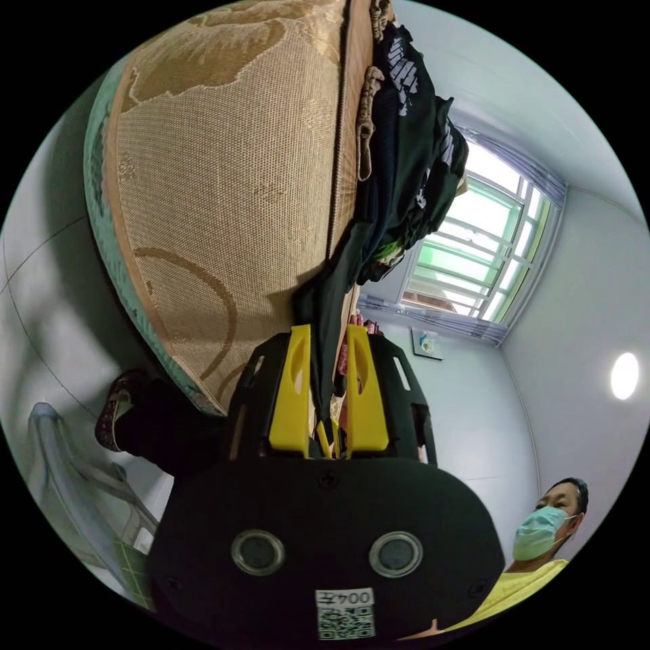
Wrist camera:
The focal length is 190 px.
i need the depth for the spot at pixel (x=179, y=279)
157 mm.
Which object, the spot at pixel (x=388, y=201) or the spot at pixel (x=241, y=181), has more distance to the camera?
The spot at pixel (x=388, y=201).
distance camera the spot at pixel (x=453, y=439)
1945 mm.
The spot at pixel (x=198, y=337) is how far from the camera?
207 mm.
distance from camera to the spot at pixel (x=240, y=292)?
185 mm.
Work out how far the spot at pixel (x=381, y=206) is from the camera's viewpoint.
460 mm.
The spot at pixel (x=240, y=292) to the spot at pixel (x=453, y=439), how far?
2876 mm.
